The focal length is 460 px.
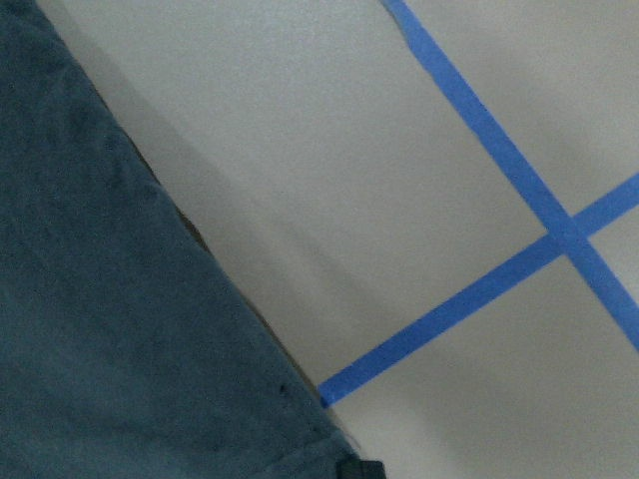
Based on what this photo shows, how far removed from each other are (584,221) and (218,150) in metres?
0.159

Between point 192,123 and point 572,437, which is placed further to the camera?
point 192,123

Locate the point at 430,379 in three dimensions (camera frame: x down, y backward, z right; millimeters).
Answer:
(59, -192, 46)

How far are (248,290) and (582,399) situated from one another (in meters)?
0.144

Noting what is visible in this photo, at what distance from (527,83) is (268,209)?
0.121 m

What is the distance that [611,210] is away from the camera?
0.593 ft

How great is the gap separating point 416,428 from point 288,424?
5.4cm

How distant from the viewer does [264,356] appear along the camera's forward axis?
0.192 meters

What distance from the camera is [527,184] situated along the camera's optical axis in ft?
0.614

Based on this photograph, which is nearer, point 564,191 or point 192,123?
point 564,191

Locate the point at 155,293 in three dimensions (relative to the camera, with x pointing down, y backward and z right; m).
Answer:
(0.025, -0.202, -0.073)

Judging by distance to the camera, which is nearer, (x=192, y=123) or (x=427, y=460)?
(x=427, y=460)

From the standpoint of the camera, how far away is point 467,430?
0.617 feet

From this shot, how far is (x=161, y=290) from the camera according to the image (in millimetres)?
202

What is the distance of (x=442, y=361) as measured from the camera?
0.626 ft

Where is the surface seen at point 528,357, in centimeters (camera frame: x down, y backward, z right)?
(4.8, -18.5, 8.3)

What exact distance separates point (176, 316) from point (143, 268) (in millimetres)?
26

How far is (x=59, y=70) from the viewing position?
213mm

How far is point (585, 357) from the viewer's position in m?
0.181

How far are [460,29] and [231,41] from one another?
0.103 m

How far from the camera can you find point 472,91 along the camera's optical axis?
19.3 centimetres
